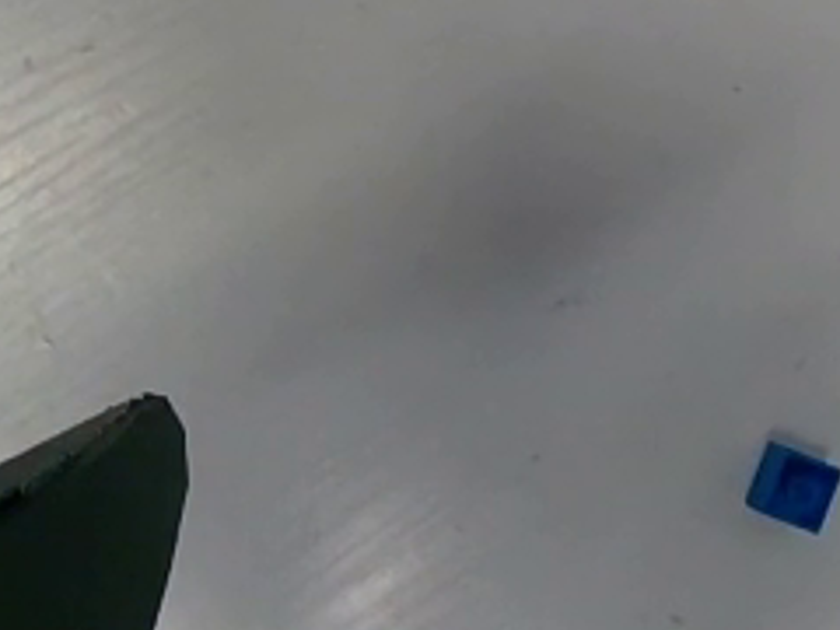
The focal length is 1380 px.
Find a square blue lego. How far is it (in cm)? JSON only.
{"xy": [799, 484], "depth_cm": 31.0}
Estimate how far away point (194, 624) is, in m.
0.283
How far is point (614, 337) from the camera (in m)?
0.304
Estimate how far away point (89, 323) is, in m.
0.275
